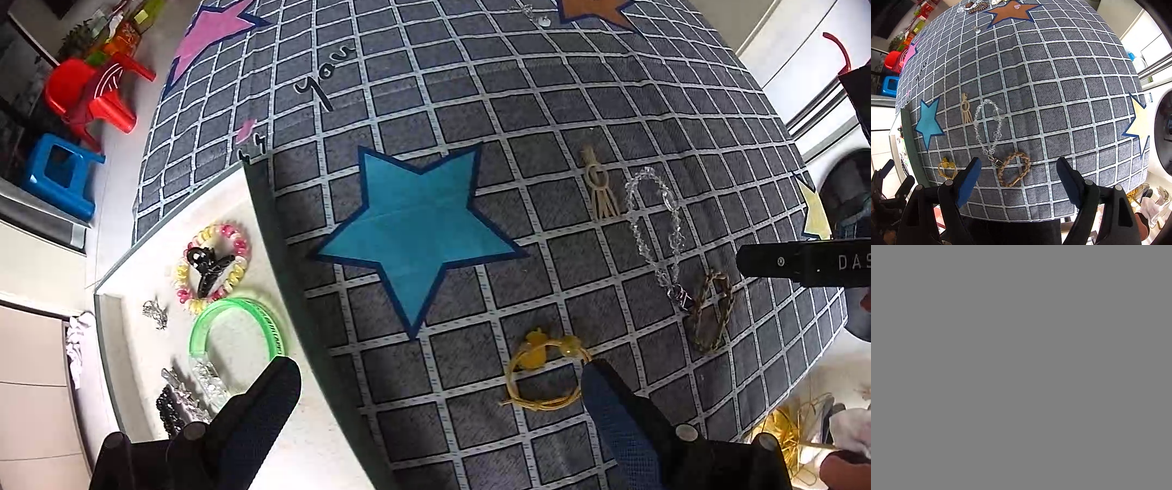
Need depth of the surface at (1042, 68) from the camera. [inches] 6.5 inches
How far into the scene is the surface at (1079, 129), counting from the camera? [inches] 6.2 inches
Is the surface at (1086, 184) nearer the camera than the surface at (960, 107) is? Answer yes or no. yes
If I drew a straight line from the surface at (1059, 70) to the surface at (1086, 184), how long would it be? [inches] 6.5 inches
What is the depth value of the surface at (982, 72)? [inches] 7.2 inches
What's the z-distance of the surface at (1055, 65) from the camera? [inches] 6.4 inches
